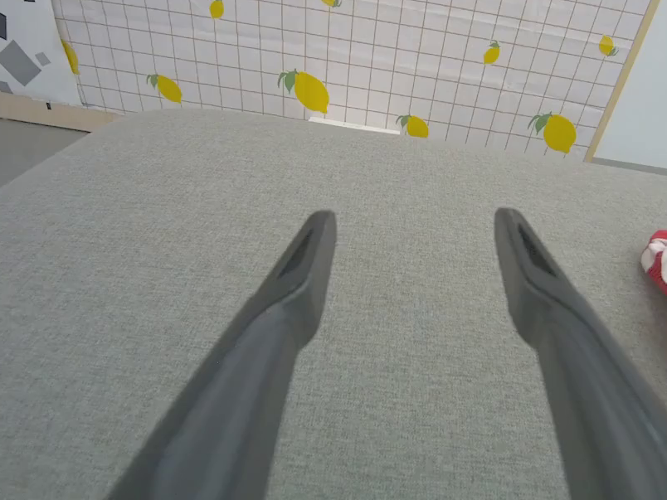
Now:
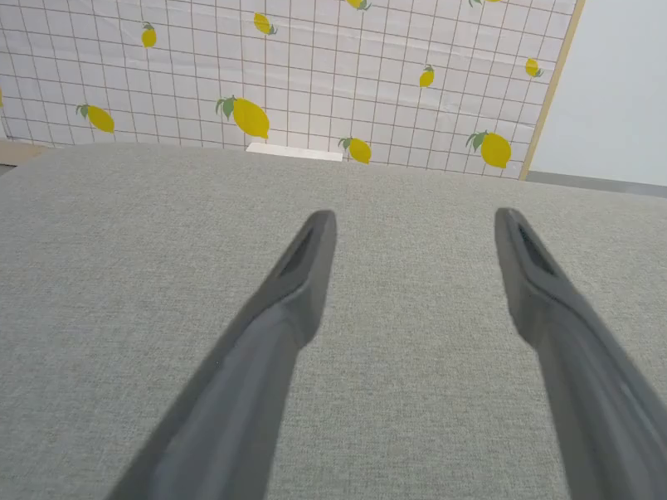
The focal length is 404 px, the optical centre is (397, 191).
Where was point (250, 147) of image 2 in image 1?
[309, 121]
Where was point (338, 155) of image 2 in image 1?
[396, 132]
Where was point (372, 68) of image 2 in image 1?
[435, 43]
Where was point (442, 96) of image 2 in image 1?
[507, 74]
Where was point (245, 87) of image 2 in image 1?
[307, 61]
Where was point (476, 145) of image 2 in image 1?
[539, 127]
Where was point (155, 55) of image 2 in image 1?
[222, 27]
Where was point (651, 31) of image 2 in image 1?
out of view
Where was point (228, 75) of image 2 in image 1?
[291, 48]
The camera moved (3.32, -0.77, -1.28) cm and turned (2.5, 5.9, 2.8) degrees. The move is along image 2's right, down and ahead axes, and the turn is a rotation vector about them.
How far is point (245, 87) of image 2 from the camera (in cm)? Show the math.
In image 1: (307, 61)
Lens distortion: small
Corrected for the turn = (307, 61) rotated by (-2.5, -5.9, -2.8) degrees = (258, 82)
Parallax in x = 258 - 245 = 13 px
Pixels from centre = 258 - 397 = -139 px
Depth = (focal length × move right - pixels from centre × move ahead) / parallax = (404 × 3.32 - (-139) × (-1.28)) / 13 = (1341.28 - 177.92) / 13 = 1163.36 / 13 = 89.5 cm
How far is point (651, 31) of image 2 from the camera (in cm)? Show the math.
In image 1: out of view, so can't triangulate
Depth ≈ 101.9 cm
